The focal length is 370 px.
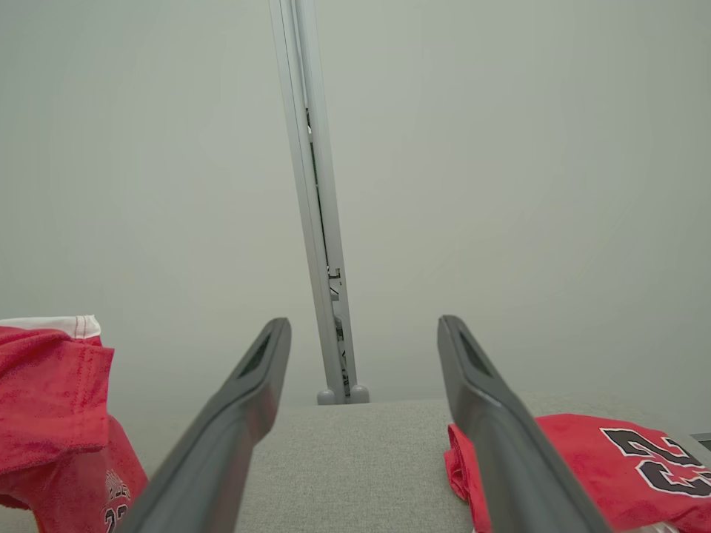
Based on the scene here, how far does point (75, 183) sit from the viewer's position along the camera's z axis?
2.323 ft

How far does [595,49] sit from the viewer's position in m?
0.618

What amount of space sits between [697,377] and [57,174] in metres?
1.333

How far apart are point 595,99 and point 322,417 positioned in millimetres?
680

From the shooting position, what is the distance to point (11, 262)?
2.438 ft

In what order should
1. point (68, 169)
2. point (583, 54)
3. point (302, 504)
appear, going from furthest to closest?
point (68, 169) → point (583, 54) → point (302, 504)

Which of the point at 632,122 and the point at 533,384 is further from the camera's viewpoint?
the point at 533,384

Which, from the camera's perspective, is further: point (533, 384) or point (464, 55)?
point (533, 384)

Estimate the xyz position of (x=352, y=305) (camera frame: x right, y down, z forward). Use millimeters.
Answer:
(-6, 79, 736)

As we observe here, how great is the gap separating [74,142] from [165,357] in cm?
44.8

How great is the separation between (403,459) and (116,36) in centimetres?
81.6

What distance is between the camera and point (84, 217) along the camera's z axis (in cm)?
72.0

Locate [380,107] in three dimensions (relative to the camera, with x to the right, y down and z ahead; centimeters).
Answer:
(4.3, -27.7, 66.4)

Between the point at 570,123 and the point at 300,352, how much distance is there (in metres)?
0.652

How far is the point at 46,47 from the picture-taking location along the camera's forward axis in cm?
66.7

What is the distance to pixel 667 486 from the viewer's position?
24.0cm

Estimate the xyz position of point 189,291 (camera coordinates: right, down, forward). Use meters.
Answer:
(-0.333, 0.051, 0.736)

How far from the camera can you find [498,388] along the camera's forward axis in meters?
0.076

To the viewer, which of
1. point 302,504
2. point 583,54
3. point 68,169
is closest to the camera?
point 302,504

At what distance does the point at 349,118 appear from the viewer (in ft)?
2.199

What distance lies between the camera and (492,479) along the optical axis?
6.6 centimetres

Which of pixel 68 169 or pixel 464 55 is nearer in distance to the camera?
pixel 464 55

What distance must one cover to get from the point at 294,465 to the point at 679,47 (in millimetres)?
865
